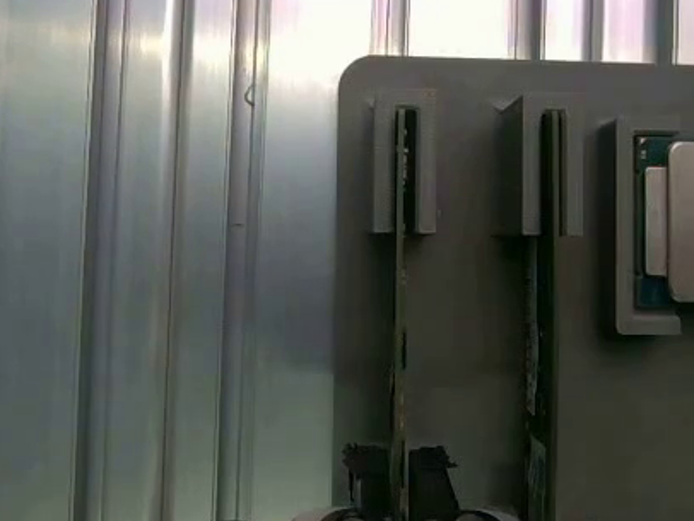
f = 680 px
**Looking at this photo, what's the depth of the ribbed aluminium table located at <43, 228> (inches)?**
7.5in

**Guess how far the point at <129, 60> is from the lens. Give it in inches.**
7.5in

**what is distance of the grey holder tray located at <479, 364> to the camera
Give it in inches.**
7.3in

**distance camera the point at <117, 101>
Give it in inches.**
7.5in

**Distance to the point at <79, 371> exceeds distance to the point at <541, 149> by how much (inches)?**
1.1in

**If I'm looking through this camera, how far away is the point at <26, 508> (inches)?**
7.6in

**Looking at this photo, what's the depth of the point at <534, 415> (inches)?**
6.9in

